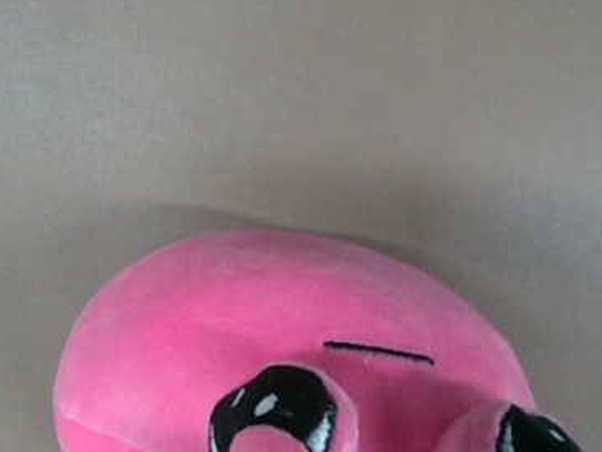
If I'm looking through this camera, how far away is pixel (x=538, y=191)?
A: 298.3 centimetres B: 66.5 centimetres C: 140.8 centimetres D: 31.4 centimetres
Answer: D
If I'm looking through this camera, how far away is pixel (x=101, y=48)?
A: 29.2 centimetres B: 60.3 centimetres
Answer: A
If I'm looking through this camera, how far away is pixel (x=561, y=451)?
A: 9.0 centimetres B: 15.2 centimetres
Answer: B
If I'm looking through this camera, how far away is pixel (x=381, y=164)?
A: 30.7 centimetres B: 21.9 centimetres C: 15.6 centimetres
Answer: A
